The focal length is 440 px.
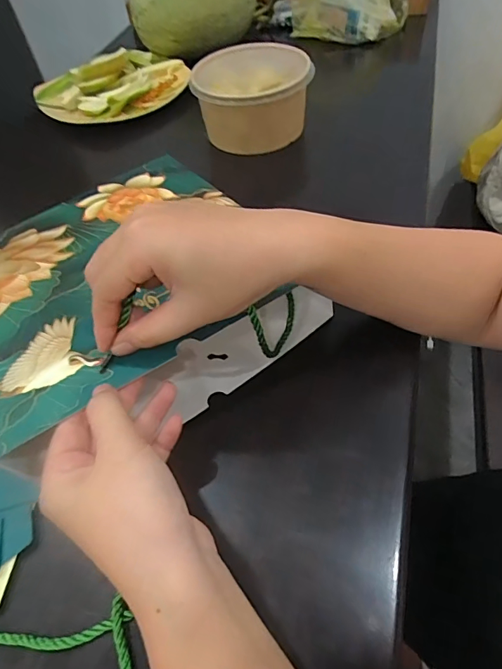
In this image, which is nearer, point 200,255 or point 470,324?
point 200,255

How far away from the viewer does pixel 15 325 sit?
1.023ft

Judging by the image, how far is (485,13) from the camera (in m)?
0.990

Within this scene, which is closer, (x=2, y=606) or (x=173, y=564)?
(x=173, y=564)

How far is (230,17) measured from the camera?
0.688m

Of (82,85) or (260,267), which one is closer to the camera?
(260,267)

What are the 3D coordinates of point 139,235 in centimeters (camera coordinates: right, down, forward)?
(-5.7, -5.1, 23.0)

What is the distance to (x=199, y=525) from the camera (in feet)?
0.743

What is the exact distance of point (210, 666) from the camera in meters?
0.172

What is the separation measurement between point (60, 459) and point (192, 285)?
115mm

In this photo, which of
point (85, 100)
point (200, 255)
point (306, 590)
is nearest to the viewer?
point (200, 255)

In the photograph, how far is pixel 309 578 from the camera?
10.40 inches

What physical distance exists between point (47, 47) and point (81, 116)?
0.802m

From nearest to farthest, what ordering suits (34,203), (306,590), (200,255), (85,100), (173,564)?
(173,564)
(200,255)
(306,590)
(85,100)
(34,203)

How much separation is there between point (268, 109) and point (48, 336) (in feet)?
1.208

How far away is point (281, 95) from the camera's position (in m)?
0.506

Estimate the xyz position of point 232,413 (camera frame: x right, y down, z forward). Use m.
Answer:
(-0.014, 0.061, 0.335)

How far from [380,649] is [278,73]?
0.580 m

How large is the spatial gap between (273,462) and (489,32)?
1176mm

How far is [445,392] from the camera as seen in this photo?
3.523 ft

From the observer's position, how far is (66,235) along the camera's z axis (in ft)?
1.250

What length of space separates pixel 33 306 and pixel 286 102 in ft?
1.202

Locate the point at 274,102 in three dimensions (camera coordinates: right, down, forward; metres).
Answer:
(0.026, -0.261, 0.507)
